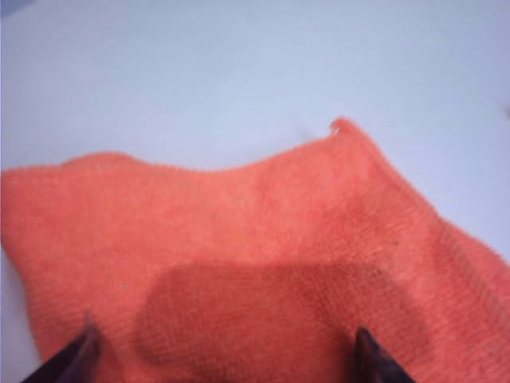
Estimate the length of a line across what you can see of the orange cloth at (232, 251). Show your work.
Physical size ≈ 17.1 cm
Opposite edges: (5, 251), (491, 251)
Size in pixels = 491 − 5 = 486 px
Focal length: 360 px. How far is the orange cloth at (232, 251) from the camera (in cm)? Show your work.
Distance from the camera = focal length × physical size / size in pixels = 360 × 17.1 / 486 = 12.7 cm
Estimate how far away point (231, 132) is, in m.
0.190
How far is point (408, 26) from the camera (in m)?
0.221
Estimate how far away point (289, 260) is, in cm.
12.9
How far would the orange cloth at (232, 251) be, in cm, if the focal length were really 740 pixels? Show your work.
Distance from the camera = focal length × physical size / size in pixels = 740 × 17.1 / 486 = 26.0 cm
